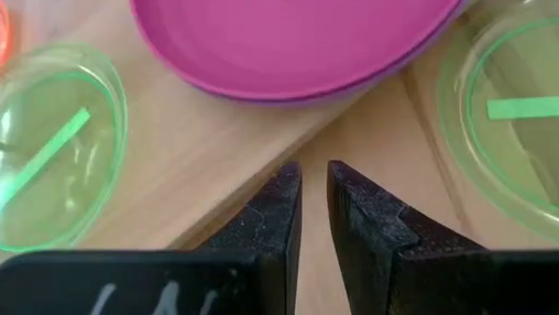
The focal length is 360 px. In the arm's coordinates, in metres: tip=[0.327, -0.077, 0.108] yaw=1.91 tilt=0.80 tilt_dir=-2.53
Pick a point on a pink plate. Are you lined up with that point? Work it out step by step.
Pink plate: pixel (285, 4)
Going straight down, the gripper lands at: (351, 228)
Error right in the image: about -0.022 m
Error up in the image: about 0.117 m
Image right, in the arm's axes = (cos(yaw), sin(yaw)) = (cos(1.91), sin(1.91)) = (-0.333, 0.943)
Image up, in the arm's axes = (-sin(yaw), cos(yaw)) = (-0.943, -0.333)
Move = error right * image right + error up * image up = -0.022 * (-0.333, 0.943) + 0.117 * (-0.943, -0.333) = (-0.103, -0.060) m
New position = tip + move = (0.327, -0.077) + (-0.103, -0.060) = (0.224, -0.137) m
Distance to move = sqrt((-0.103)^2 + (-0.060)^2) = 0.119 m
Lined up (within 0.02 m)? 0.119 >= 0.02, so no
